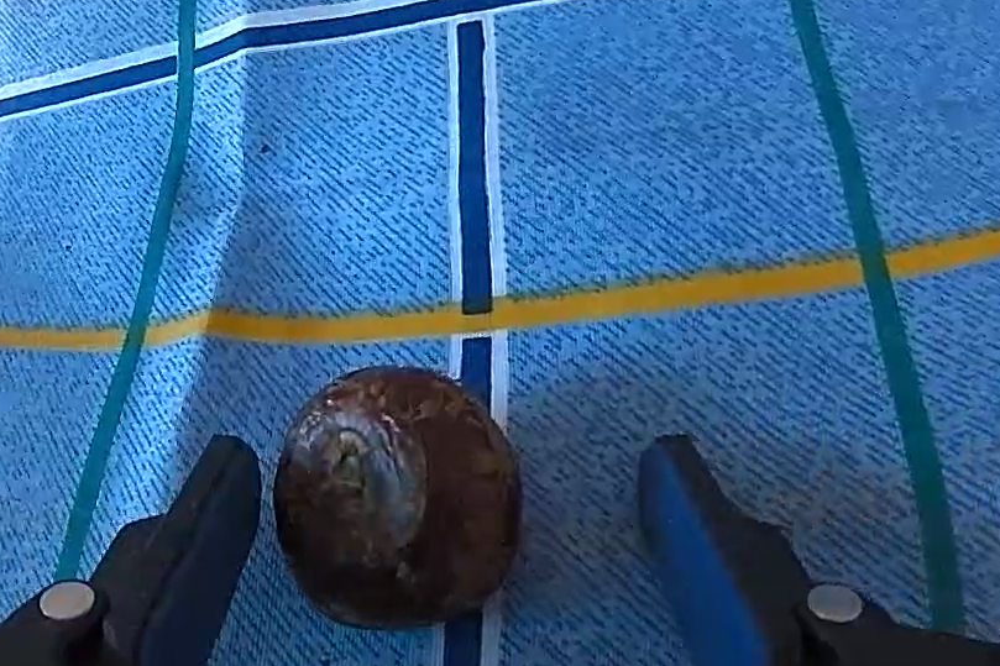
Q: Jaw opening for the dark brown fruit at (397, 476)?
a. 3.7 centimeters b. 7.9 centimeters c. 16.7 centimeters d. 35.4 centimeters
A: a.
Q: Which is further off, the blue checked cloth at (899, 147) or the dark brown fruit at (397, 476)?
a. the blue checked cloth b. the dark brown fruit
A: a.
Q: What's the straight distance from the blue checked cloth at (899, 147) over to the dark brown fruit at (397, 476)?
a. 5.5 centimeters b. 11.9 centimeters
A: b.
